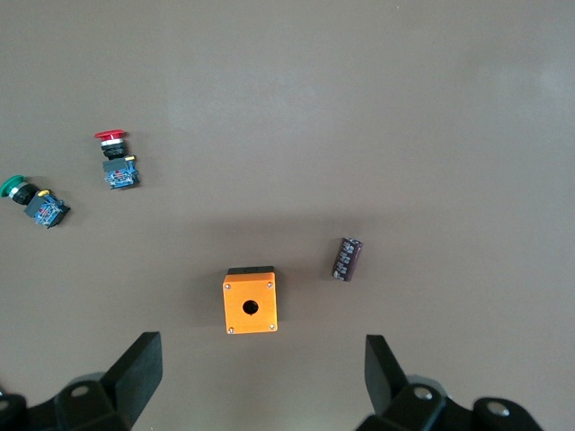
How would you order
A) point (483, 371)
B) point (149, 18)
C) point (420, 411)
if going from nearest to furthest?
point (420, 411) → point (149, 18) → point (483, 371)

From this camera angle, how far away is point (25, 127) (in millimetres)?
486

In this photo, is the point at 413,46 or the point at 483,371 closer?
the point at 413,46

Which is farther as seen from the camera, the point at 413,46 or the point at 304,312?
the point at 304,312

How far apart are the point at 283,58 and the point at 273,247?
0.28m

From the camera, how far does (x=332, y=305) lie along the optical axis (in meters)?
0.56

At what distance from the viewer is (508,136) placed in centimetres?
52.6

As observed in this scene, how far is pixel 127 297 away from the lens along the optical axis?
21.25 inches

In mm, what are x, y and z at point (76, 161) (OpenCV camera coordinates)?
(-308, -81, 499)

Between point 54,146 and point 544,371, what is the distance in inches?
34.57

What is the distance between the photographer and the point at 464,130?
52.1 centimetres

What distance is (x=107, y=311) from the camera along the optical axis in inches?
21.34

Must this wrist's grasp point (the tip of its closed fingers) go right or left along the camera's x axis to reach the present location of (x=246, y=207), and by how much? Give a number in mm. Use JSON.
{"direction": "left", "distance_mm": 54}

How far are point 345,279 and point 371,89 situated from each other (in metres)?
0.28

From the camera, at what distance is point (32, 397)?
1.840 feet

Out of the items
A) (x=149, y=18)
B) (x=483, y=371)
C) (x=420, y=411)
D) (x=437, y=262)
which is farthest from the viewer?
(x=483, y=371)

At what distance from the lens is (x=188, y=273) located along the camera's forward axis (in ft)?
1.77

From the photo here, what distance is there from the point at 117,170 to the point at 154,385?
1.329 ft

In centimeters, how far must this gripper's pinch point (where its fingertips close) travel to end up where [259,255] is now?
37.7

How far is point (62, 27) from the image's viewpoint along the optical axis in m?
0.47

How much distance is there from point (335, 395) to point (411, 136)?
0.45 meters

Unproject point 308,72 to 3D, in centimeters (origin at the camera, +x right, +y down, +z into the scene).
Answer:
(2.7, -20.6, 49.3)

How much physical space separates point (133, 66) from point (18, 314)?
0.42 meters

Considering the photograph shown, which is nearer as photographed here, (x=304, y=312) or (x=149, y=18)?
(x=149, y=18)

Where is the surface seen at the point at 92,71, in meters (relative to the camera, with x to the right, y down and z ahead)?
(-0.273, -0.202, 0.477)

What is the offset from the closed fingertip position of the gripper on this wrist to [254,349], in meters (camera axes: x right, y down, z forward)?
(-0.047, 0.158, 0.405)

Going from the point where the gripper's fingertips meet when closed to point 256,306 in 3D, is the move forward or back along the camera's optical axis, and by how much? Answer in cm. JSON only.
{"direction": "forward", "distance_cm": 33.2}
